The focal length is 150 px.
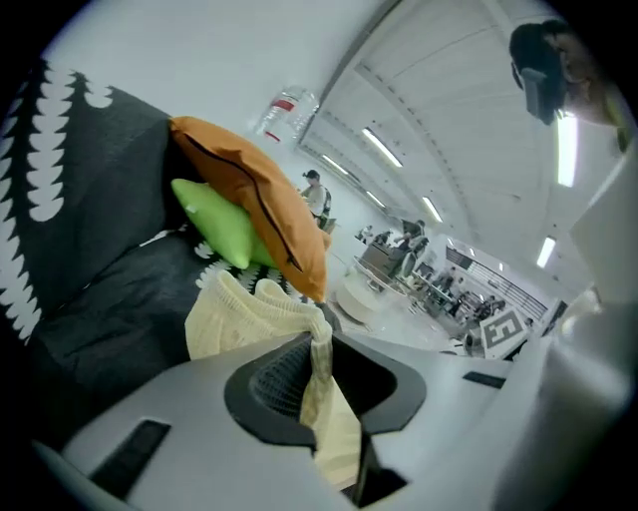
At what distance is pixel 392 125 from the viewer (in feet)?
7.668

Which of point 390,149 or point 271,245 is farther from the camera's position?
point 390,149

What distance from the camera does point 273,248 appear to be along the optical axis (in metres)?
0.297

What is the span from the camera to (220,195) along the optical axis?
1.029 ft

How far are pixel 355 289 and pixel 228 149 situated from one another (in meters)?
1.395

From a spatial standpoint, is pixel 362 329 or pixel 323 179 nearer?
pixel 362 329

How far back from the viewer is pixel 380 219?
20.772 ft

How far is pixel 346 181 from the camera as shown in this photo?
598.2cm

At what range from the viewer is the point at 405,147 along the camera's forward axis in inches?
107.93

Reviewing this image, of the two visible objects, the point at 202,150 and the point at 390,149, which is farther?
the point at 390,149

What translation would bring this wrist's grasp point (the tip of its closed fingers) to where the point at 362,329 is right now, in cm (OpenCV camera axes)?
(38.8, 59.2, 115.6)

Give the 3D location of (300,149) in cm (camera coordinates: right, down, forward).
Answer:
(-70.0, -427.8, 513.9)

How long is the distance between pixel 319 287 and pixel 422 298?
5.135 meters

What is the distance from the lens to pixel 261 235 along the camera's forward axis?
0.304 metres

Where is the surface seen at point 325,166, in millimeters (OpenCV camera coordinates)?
(284, -3766, 5593)

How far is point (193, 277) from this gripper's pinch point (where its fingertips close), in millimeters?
298

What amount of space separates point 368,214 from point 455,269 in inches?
160.20

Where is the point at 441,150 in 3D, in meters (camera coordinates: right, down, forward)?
(2.454, -2.173, 2.141)

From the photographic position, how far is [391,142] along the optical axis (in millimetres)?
2915

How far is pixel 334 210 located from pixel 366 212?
146.2 centimetres

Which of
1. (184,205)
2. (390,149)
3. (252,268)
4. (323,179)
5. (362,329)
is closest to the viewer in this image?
(184,205)

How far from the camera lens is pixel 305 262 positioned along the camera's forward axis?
294mm

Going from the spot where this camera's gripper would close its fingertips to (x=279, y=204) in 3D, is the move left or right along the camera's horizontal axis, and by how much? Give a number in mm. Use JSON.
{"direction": "left", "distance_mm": 79}

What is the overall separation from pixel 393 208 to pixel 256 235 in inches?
280.01

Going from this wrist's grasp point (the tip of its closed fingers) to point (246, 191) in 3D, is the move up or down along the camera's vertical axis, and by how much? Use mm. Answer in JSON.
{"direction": "up", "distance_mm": 187}

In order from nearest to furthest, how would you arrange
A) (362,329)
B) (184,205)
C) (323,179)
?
(184,205) < (362,329) < (323,179)

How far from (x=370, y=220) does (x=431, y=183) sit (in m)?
3.204
